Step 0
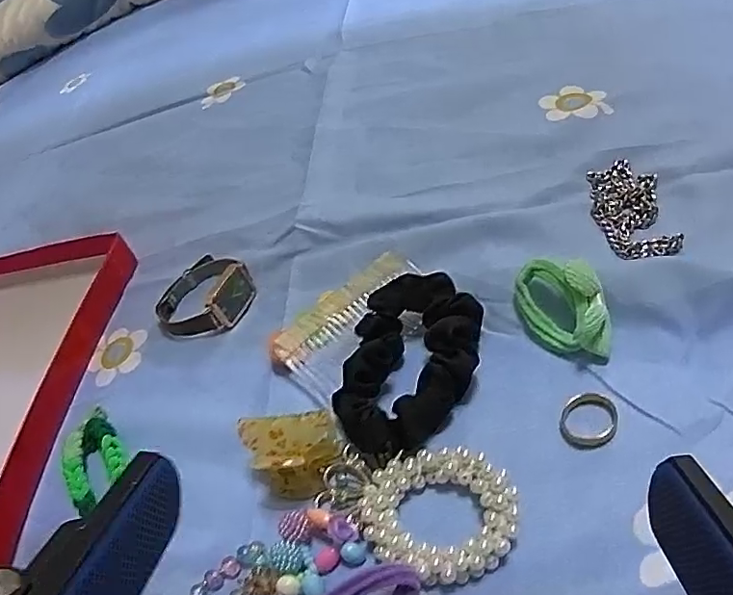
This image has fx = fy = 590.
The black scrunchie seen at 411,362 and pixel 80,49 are 87.8 centimetres apart.
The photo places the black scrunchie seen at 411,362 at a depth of 27.5 centimetres.
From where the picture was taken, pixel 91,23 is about 86.6 centimetres away.
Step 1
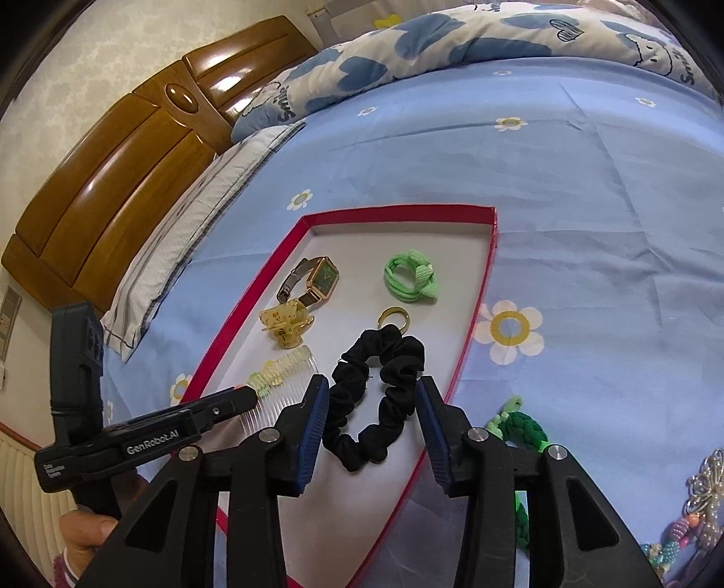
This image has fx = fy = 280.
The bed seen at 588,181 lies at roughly 18.0 centimetres from the camera.
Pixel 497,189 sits 22.5 centimetres from the camera.
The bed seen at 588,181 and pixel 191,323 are 50.6 centimetres apart.
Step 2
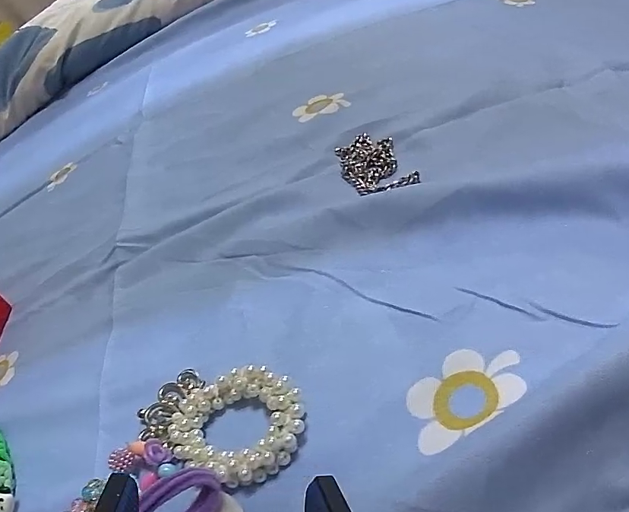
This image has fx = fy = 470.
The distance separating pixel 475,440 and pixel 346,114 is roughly 28.4 centimetres.
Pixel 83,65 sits 80.8 centimetres from the camera.
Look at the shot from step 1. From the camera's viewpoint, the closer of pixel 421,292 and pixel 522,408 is pixel 522,408.
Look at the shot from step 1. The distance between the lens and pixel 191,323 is 33.9 centimetres.
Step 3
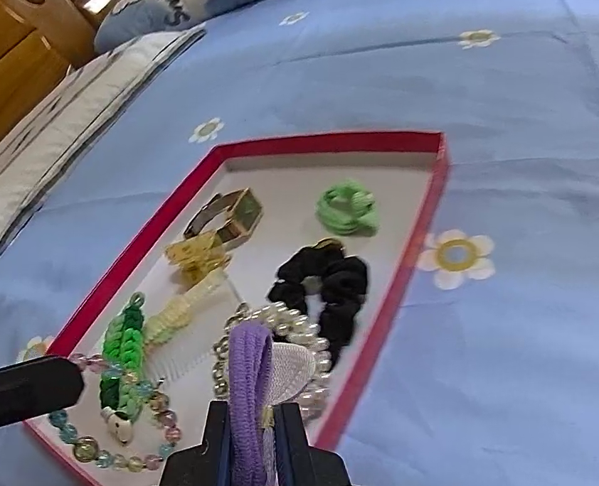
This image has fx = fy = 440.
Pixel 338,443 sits 18.5 centimetres from the camera.
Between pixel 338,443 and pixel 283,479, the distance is 10.9 centimetres.
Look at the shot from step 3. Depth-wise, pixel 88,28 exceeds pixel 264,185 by 66.7 centimetres.
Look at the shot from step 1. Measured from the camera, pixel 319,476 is 15.3 centimetres away.
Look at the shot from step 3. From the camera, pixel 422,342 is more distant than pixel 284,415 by 10.1 centimetres.
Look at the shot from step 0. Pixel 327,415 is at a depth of 24.3 centimetres.
